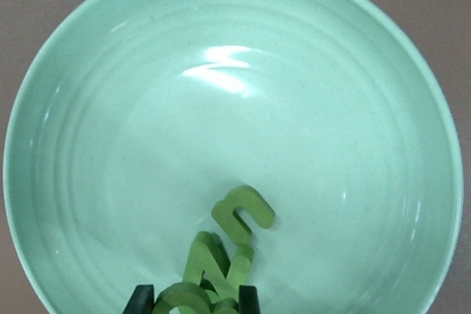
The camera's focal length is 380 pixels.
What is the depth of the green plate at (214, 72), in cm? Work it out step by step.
Real size ≈ 19.2 cm
Opposite edges: (7, 133), (462, 167)
Size in the image = √((462 − 7)² + (167 − 133)²) = 456 px
Distance = focal length × real size ÷ size in the image = 380 × 19.2 ÷ 456 = 16.0 cm
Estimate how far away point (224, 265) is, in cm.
18.2
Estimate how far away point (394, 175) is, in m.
0.166
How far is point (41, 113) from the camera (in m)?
0.178
